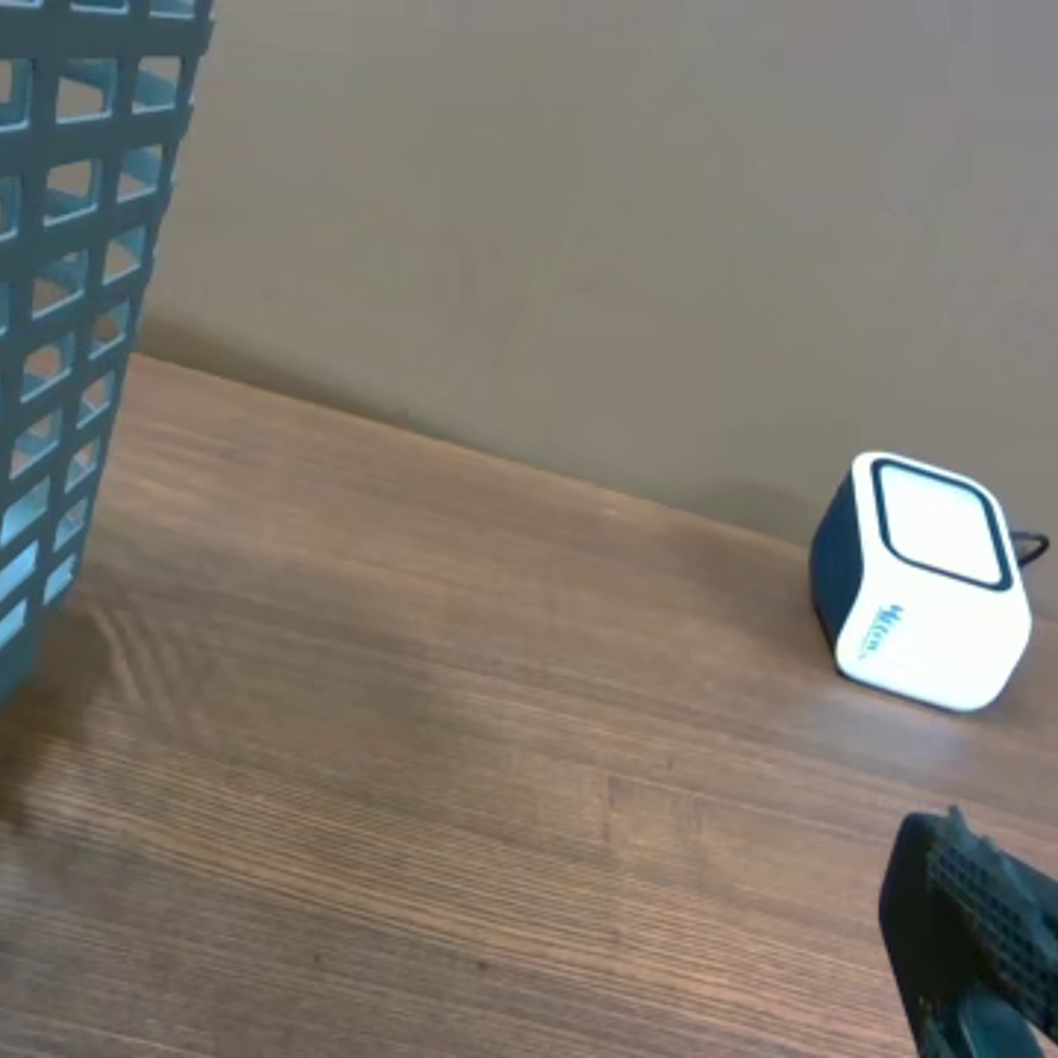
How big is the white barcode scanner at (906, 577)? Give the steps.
Actual span ~ 11.8 cm
Edges: (811, 545), (1028, 618)
Span in pixels = sqrt((1028 - 811)**2 + (618 - 545)**2) = 229 px
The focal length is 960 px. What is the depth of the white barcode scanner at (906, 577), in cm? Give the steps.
Depth = focal length * actual span / span in pixels = 960 * 11.8 / 229 = 49.5 cm
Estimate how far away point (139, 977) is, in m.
0.27
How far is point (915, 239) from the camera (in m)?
0.55
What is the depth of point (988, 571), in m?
0.50
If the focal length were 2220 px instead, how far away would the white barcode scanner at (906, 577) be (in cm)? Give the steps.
Depth = focal length * actual span / span in pixels = 2220 * 11.8 / 229 = 114.4 cm
